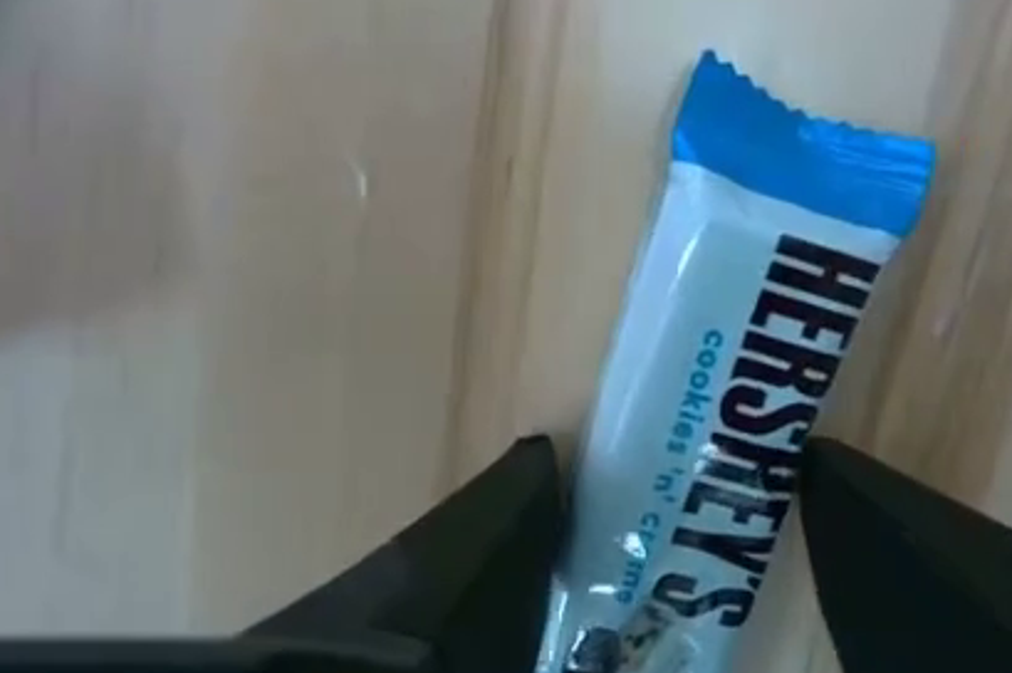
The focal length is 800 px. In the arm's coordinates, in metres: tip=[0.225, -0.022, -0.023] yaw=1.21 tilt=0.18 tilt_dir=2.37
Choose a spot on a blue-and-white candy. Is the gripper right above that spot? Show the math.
Blue-and-white candy: pixel (736, 411)
Spot straight below the gripper: (679, 471)
Gap right in the image ≈ 0.003 m
Gap up in the image ≈ 0.014 m
Image right, in the arm's axes = (cos(yaw), sin(yaw)) = (cos(1.21), sin(1.21)) = (0.353, 0.936)
Image up, in the arm's axes = (-sin(yaw), cos(yaw)) = (-0.936, 0.353)
Move = gap right × image right + gap up × image up = 0.003 × (0.353, 0.936) + 0.014 × (-0.936, 0.353) = (-0.012, 0.008) m
Target = tip + move = (0.225, -0.022) + (-0.012, 0.008) = (0.213, -0.014) m
Distance to move = √((-0.012)² + 0.008²) = 0.014 m
Lined up (within 0.02 m)? 0.014 < 0.02, so yes
